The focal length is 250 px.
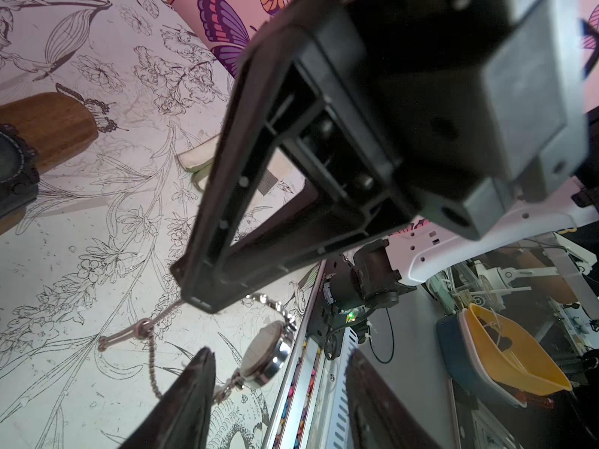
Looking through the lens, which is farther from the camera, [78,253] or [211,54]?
[211,54]

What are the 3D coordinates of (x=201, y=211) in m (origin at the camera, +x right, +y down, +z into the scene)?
(-0.031, -0.004, 0.078)

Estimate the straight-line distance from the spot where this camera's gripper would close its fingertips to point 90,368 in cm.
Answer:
22.9

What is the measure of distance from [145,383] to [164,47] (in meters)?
0.53

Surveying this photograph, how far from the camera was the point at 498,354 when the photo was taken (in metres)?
0.58

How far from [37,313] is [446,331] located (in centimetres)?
78.7

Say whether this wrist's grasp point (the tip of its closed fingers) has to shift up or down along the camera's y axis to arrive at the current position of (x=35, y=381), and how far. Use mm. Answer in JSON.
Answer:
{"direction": "down", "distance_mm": 70}

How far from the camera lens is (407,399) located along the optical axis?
19.96 inches

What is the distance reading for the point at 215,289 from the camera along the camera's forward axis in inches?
3.37

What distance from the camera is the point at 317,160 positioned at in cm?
7.3

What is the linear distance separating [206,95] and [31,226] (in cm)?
36.6

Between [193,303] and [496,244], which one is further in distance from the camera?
[496,244]

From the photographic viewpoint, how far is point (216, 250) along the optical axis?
0.261ft

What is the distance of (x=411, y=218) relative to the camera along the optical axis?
0.280 ft

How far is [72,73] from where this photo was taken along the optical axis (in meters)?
0.32

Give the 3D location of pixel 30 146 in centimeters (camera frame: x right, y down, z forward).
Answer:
(-20.4, -5.5, 17.5)

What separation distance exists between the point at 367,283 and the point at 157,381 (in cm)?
29.2

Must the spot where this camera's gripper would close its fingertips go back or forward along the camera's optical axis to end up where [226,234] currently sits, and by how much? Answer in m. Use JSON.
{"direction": "back", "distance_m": 0.018}

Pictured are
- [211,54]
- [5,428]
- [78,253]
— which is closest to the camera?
[5,428]

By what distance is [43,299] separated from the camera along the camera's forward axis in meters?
0.21

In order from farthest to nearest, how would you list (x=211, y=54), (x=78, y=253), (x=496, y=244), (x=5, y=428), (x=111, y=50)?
(x=211, y=54)
(x=111, y=50)
(x=496, y=244)
(x=78, y=253)
(x=5, y=428)

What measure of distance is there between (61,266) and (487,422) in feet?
3.04

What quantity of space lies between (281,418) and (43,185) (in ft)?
1.23

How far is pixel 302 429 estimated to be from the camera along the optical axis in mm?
334

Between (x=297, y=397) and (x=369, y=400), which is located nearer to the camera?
(x=369, y=400)

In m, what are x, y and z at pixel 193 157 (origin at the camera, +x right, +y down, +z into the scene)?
(-0.170, -0.100, 0.390)

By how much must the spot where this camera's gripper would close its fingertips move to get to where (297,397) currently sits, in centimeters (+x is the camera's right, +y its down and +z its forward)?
(0.2, 17.3, 25.4)
